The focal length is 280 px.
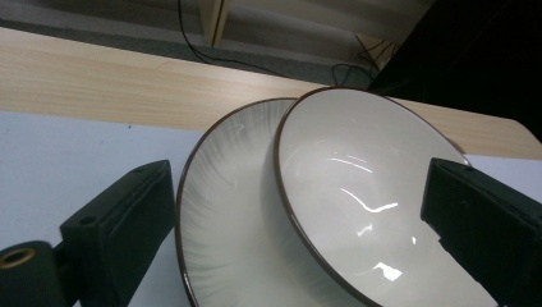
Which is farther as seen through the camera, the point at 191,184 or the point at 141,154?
the point at 141,154

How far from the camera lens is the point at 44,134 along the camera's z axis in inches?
5.94

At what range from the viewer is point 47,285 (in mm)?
48

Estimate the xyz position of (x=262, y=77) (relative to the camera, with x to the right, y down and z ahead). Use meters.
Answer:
(-0.009, -0.080, 0.291)

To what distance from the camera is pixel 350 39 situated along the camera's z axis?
1.988 meters

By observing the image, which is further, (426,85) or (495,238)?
(426,85)

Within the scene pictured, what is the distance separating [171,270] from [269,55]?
1.482 m

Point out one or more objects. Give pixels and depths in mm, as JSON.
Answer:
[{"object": "bowl", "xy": [358, 198], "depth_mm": 184}]

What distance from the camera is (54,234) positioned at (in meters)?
0.126

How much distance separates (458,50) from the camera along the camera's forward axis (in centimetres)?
114.6

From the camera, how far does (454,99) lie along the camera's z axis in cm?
125.6

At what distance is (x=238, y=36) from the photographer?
1.490 metres

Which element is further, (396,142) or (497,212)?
(396,142)

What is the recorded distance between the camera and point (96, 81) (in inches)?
8.37

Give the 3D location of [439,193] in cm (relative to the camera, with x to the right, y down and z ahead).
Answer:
(5.1, 1.2, 8.3)

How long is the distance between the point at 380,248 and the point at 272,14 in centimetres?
184.8

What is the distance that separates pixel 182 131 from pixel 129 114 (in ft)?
0.172

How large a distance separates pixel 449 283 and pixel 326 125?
0.382 ft
